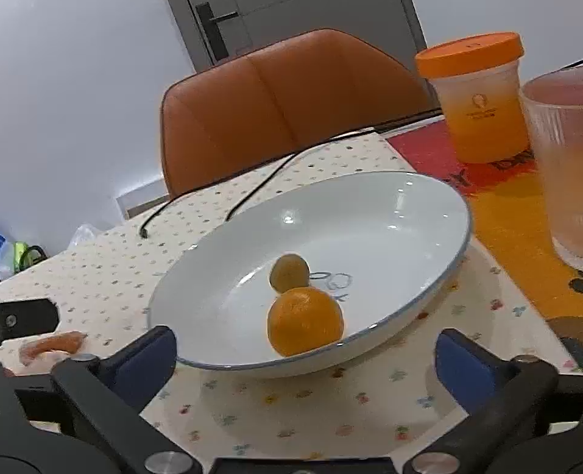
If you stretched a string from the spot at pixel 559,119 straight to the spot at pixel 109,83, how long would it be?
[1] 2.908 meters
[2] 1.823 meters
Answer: [2] 1.823 meters
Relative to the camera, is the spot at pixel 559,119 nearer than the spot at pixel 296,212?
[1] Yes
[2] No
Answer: [1] Yes
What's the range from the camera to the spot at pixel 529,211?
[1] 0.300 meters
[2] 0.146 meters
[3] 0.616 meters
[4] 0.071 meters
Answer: [1] 0.300 meters
